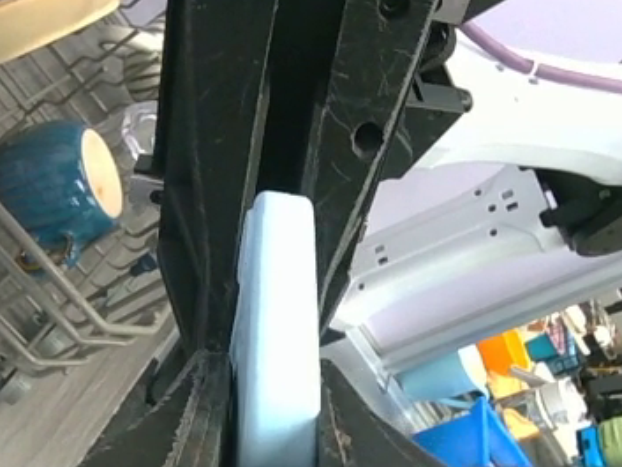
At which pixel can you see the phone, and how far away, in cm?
(270,378), 10.6 cm

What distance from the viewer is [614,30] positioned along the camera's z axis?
0.745m

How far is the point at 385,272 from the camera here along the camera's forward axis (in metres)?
0.542

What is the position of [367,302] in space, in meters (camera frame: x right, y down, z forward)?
(0.045, 0.056, 0.558)

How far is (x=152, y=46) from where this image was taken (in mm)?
612

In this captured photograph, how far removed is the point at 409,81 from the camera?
0.177m

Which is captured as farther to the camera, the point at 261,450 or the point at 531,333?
the point at 531,333

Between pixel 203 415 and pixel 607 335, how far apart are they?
1.454 metres

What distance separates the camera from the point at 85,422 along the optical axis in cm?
50.2

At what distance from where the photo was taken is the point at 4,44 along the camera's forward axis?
380 mm

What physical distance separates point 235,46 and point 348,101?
31 mm

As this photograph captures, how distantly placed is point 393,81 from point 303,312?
0.262 feet

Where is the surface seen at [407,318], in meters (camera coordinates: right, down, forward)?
(0.130, 0.115, 0.937)

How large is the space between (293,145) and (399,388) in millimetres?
846

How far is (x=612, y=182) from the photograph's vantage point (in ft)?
1.462

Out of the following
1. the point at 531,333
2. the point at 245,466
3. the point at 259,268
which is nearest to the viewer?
the point at 245,466

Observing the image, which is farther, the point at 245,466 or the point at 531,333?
the point at 531,333

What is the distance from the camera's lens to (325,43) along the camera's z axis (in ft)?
0.582
